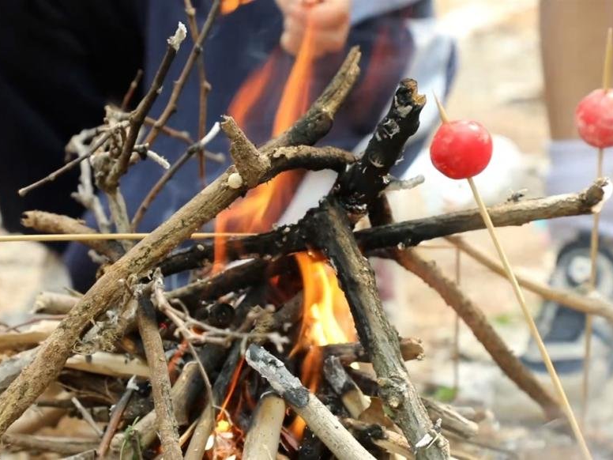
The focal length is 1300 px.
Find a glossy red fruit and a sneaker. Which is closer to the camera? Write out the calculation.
Glossy red fruit: at (460, 148), depth ≈ 67.3 cm
Sneaker: at (572, 322), depth ≈ 111.5 cm
Compare the depths: 67.3 < 111.5
Closer to the camera: glossy red fruit
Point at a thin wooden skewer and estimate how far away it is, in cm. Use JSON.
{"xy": [594, 239], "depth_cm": 81.7}
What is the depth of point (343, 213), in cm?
71.1
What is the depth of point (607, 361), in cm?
110.0
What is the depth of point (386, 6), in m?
1.026
